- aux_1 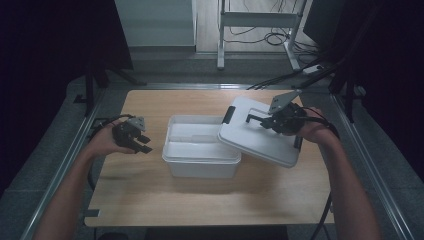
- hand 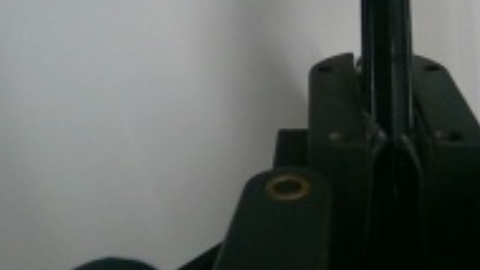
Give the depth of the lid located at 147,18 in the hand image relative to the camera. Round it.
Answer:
16 cm
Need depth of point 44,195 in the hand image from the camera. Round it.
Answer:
14 cm
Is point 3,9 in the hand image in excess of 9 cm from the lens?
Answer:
yes
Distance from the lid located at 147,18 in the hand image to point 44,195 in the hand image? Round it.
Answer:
6 cm
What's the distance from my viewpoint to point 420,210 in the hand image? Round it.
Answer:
8 cm
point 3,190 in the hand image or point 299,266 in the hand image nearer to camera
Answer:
point 299,266 in the hand image
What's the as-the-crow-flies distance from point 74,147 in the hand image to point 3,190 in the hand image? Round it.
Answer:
2 cm
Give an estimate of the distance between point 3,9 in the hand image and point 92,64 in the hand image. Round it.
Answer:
3 cm
